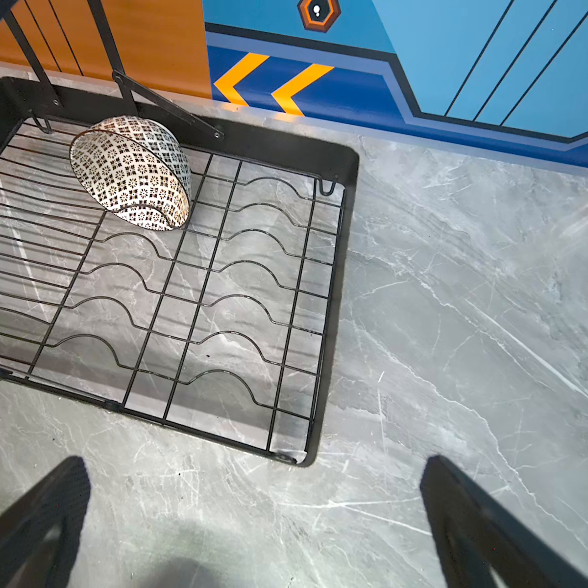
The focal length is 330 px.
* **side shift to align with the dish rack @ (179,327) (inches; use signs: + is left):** 3.3
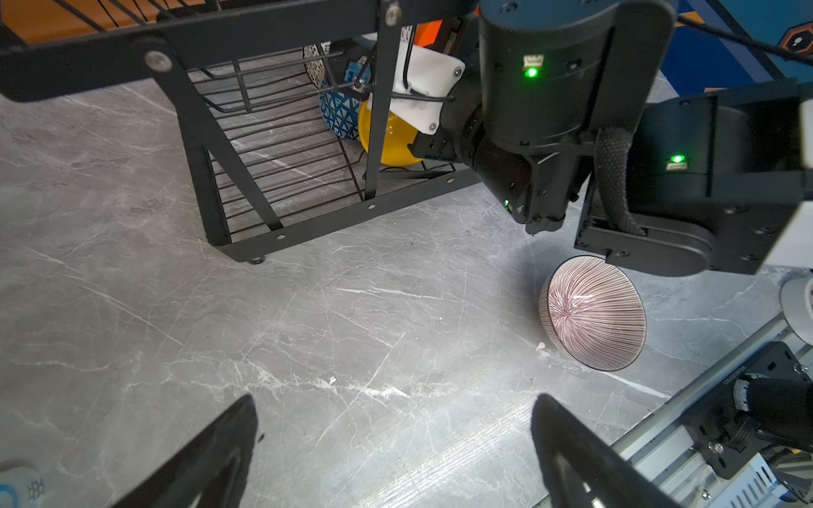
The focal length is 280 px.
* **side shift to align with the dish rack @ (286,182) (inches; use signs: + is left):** 5.5
